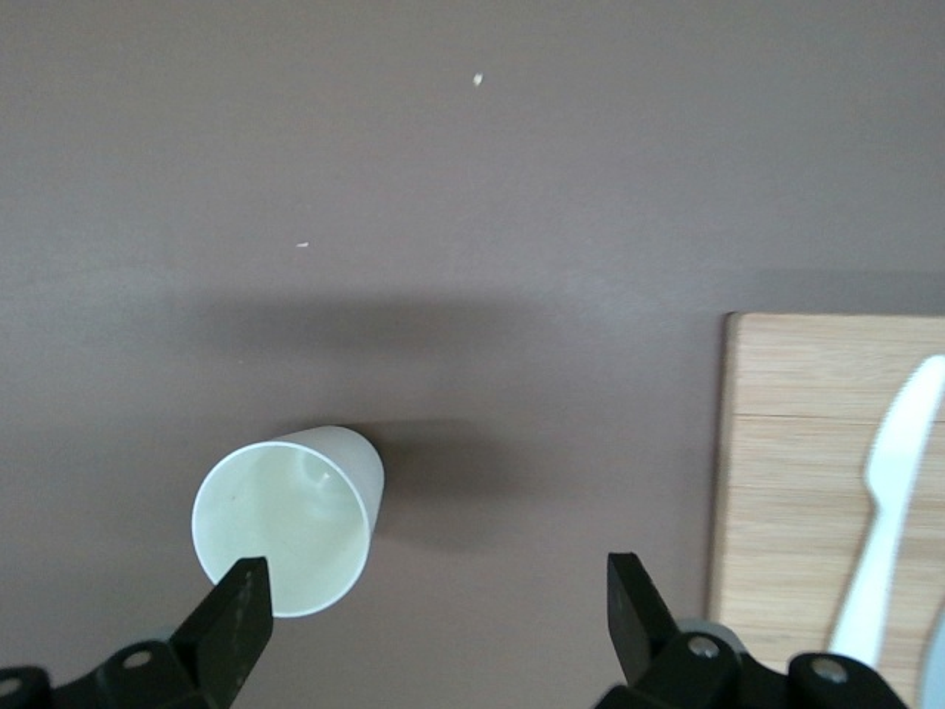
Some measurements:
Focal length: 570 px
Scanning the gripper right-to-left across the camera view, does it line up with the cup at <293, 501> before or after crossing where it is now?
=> after
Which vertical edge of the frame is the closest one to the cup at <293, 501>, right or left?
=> left
